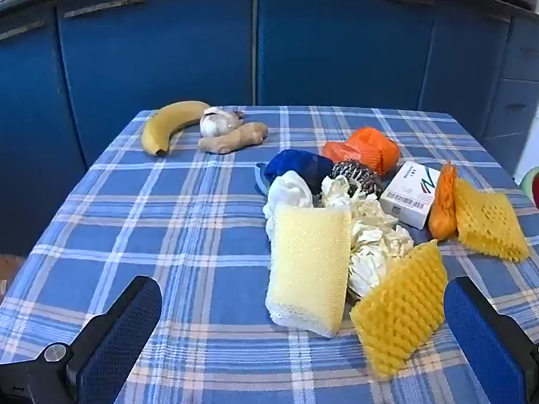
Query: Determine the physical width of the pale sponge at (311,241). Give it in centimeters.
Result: It measures about 5 centimeters.
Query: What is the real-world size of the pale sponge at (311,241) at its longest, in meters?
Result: 0.08 meters, roughly.
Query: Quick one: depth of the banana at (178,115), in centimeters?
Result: The depth is 44 centimeters.
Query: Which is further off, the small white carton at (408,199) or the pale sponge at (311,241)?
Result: The small white carton lies farther out.
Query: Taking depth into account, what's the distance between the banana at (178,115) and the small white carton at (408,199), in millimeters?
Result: I'd say 326 millimeters.
